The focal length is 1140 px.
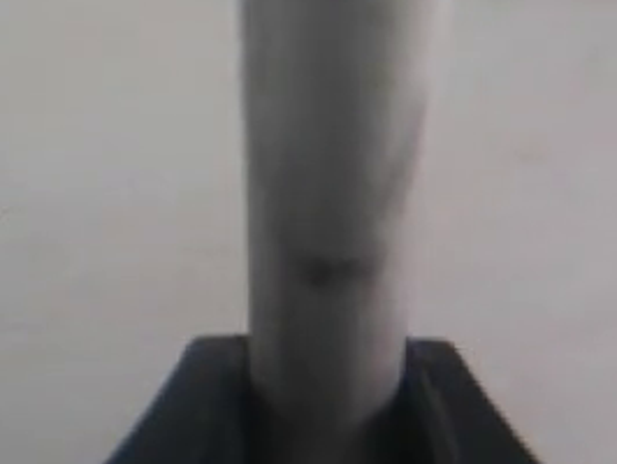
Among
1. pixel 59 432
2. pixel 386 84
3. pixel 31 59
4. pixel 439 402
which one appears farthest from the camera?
pixel 31 59

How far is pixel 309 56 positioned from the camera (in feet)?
0.239

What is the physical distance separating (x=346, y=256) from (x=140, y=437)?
0.024 meters

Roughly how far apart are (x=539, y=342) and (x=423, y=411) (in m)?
0.226

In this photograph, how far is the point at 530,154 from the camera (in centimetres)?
34.2

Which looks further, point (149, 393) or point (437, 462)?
point (149, 393)

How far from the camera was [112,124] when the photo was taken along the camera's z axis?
0.346m

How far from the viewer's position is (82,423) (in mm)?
312

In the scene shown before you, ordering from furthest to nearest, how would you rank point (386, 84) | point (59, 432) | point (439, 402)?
point (59, 432) > point (439, 402) > point (386, 84)

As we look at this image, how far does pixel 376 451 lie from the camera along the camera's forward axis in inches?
4.27

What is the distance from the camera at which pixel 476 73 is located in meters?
0.353

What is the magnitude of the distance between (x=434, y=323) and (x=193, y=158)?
8.7 centimetres

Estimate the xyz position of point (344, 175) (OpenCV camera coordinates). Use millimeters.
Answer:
(3, -4, 80)

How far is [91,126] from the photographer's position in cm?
34.6

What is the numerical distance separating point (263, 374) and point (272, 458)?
10 millimetres

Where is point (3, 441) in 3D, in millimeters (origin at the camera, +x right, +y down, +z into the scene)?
(-80, 55, 310)

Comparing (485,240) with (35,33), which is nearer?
(485,240)

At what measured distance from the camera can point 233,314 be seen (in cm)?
32.3

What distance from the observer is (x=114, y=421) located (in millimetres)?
312

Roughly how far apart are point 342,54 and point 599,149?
11.18 inches

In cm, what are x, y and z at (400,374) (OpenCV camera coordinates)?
(0.8, 1.3, 10.7)

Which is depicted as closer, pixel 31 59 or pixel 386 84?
pixel 386 84
